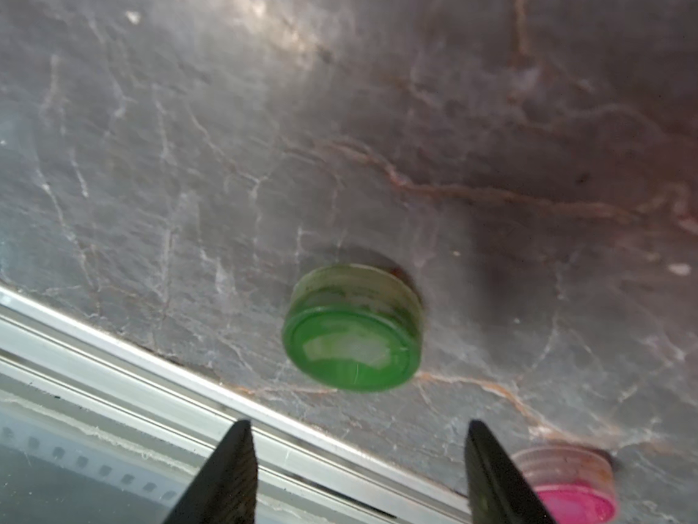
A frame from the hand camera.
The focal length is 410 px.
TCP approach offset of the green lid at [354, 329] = 0.009 metres
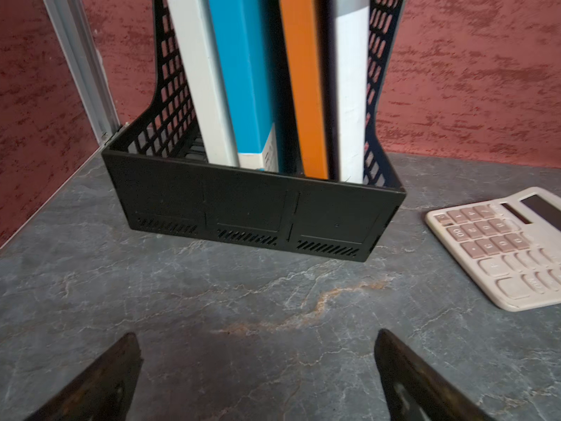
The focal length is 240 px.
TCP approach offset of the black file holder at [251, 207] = 0.130 metres
